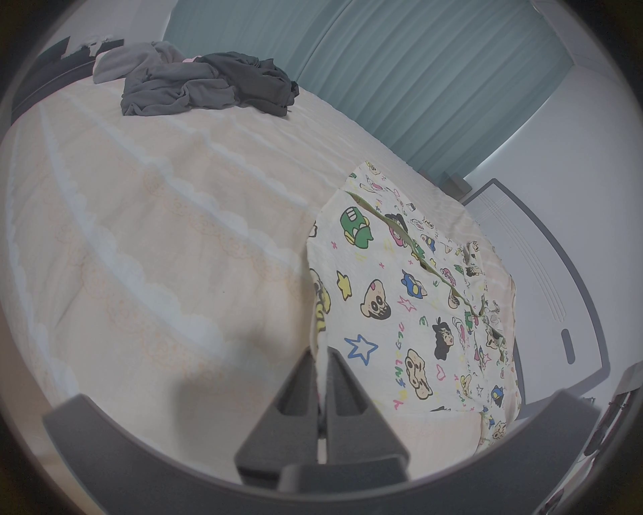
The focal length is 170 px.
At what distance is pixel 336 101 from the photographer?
1081 millimetres

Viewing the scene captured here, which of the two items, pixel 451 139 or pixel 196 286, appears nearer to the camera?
pixel 196 286

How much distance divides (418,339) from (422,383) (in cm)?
4.4

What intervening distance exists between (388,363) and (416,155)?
1.750m

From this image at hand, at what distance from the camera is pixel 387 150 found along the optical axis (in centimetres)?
93.7

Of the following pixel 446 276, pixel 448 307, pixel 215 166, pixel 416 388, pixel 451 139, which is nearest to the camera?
pixel 416 388

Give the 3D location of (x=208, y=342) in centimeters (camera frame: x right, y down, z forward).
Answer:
(-6.0, 4.5, 7.7)

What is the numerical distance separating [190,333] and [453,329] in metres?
0.303

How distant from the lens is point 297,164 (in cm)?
22.4

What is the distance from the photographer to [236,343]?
0.278 feet

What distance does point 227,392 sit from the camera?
6.8 centimetres

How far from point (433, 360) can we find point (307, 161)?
307mm

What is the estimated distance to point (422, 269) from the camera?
24.8cm

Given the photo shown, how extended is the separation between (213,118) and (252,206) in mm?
195

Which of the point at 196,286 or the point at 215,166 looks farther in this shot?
the point at 215,166

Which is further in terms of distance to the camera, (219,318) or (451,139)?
(451,139)

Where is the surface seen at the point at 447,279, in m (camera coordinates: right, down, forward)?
(0.233, 0.039, 0.276)

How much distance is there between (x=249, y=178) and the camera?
162 mm

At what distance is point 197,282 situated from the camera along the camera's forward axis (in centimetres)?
9.0

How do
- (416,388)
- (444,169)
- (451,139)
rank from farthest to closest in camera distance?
1. (444,169)
2. (451,139)
3. (416,388)

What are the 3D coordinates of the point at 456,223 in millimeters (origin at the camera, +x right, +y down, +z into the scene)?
(585, -149, 627)

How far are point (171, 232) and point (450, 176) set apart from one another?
6.487 feet

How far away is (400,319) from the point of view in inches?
6.00
